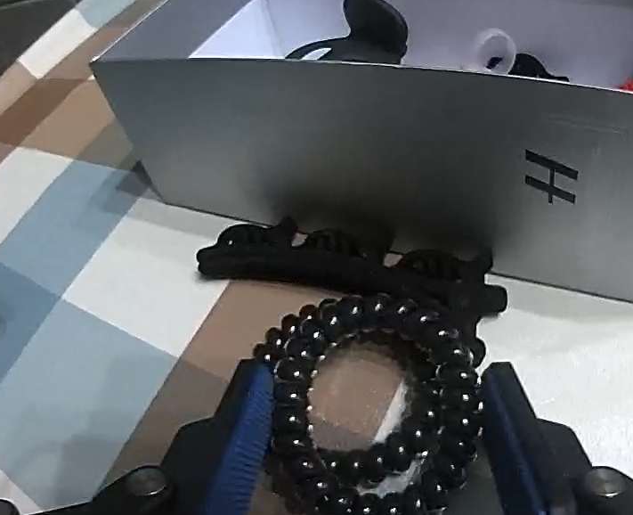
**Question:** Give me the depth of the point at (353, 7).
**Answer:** 181 mm

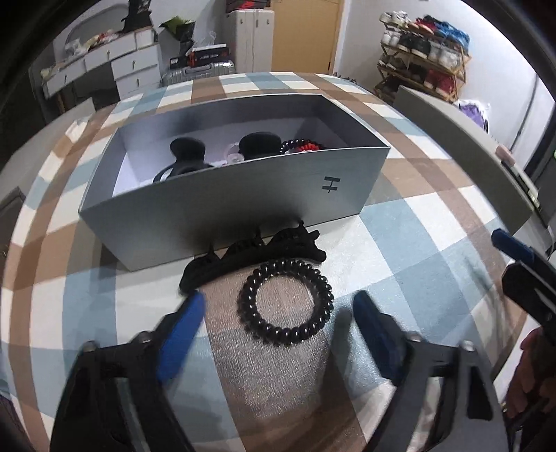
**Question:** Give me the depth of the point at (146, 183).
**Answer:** 167 mm

